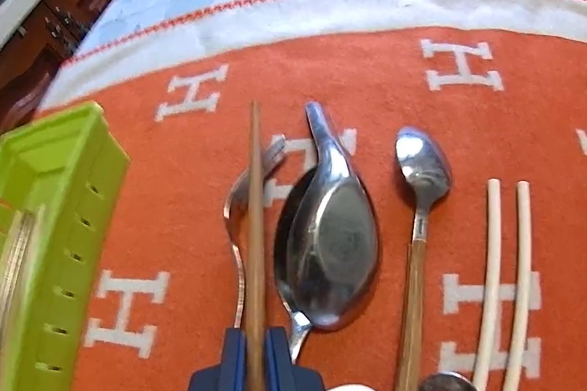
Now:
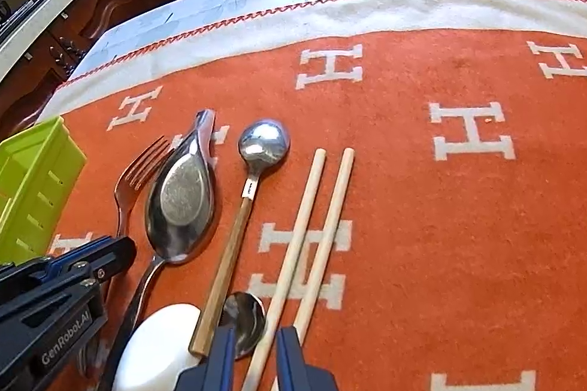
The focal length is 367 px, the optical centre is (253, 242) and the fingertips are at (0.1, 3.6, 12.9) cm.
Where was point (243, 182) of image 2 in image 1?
[407, 217]
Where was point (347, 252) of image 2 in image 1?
[540, 311]
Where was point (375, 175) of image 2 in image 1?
[550, 215]
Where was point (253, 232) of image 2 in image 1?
[430, 286]
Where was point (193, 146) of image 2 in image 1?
[341, 161]
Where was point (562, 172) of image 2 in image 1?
out of view
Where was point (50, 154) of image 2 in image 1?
[87, 155]
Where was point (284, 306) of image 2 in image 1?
[488, 380]
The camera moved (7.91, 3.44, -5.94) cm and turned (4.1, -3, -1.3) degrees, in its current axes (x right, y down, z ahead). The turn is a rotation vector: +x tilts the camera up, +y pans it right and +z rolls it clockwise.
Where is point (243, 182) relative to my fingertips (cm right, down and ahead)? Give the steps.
Same point in image 1: (407, 217)
Lens distortion: small
Corrected for the turn = (407, 217) rotated by (-4.1, 3, 1.3) degrees = (430, 247)
Disparity in x = 430 - 243 = 187 px
Pixels from centre = 430 - 253 = 177 px
Depth = (focal length · move right - pixels from centre · move ahead) / disparity = (367 · 7.91 - 177 · (-5.94)) / 187 = (2902.97 - (-1051.38)) / 187 = 3954.35 / 187 = 21.1 cm
Right of the camera = (x - centre x) · depth / focal length = (243 - 253) · 21.1 / 367 = -0.6 cm
Down from the camera = (y - centre y) · depth / focal length = (182 - 242) · 21.1 / 367 = -3.4 cm
From the fingertips = (right, down, depth) - fingertips = (-0.6, -3.4, 21.1) - (0.1, 3.6, 12.9) = (-0.7, -7.0, 8.2) cm
Between the fingers? no
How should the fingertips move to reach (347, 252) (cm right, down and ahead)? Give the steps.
Same point in image 1: (540, 311)
Lens distortion: too large to triangulate
Depth ≈ 16.5 cm
Right of the camera = (x - centre x) · depth / focal length = (347 - 253) · 16.5 / 367 = 4.2 cm
Down from the camera = (y - centre y) · depth / focal length = (252 - 242) · 16.5 / 367 = 0.4 cm
From the fingertips = (right, down, depth) - fingertips = (4.2, 0.4, 16.5) - (0.1, 3.6, 12.9) = (4.1, -3.2, 3.6) cm
Between the fingers? no
